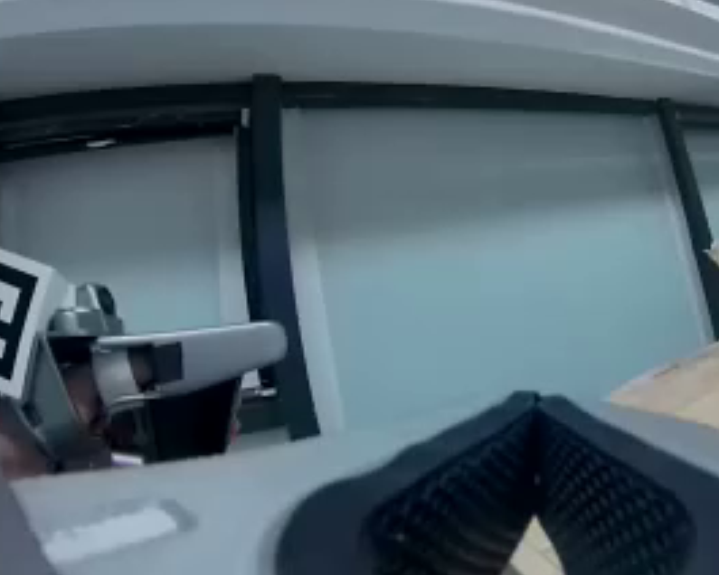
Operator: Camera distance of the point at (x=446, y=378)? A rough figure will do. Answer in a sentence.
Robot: Looking through the camera, the point at (x=446, y=378) is about 1.3 metres away.
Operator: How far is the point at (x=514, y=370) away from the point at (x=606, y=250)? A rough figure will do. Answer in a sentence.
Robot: Between the point at (x=514, y=370) and the point at (x=606, y=250), the distance is 0.6 metres.
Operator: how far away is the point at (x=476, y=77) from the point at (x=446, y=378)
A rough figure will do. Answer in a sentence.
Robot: The point at (x=446, y=378) and the point at (x=476, y=77) are 1.0 metres apart.
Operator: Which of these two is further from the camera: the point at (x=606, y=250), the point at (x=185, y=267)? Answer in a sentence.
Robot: As for the point at (x=606, y=250) and the point at (x=185, y=267), the farther away is the point at (x=606, y=250).
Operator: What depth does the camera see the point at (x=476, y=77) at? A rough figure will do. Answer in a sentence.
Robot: From the viewpoint of this photo, the point at (x=476, y=77) is 1.3 metres away.
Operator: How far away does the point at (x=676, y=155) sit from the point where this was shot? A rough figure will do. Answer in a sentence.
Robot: Measured from the camera, the point at (x=676, y=155) is 1.4 metres away.
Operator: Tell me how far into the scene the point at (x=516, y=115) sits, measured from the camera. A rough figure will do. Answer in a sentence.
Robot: From the lens, the point at (x=516, y=115) is about 1.4 metres away.
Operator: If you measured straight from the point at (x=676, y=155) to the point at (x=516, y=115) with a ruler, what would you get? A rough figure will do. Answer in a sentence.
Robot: The point at (x=676, y=155) and the point at (x=516, y=115) are 0.9 metres apart.
